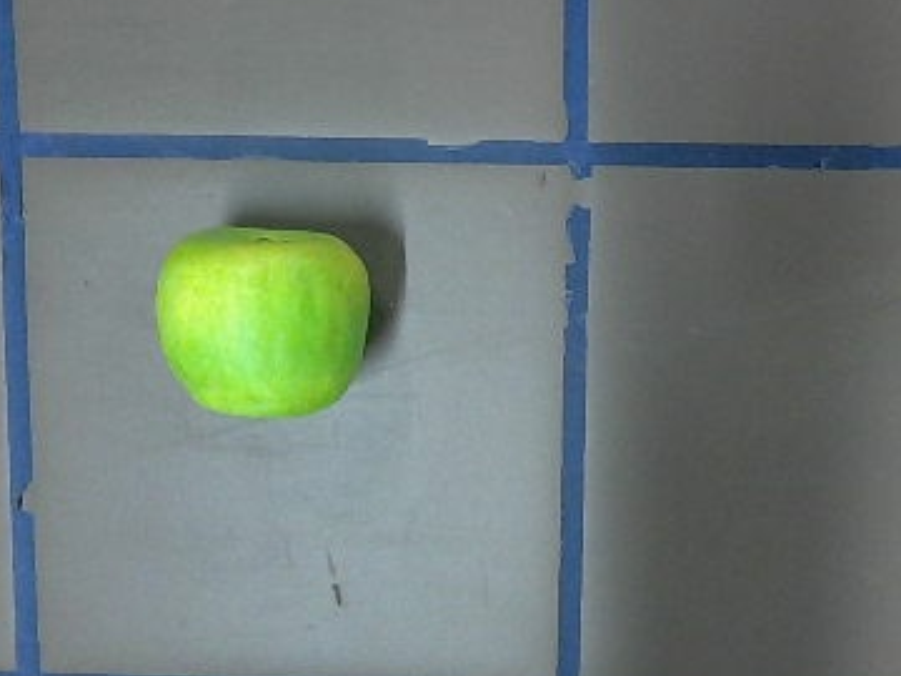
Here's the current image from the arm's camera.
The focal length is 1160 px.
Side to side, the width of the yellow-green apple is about 0.079 m.
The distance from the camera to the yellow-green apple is 0.421 m.
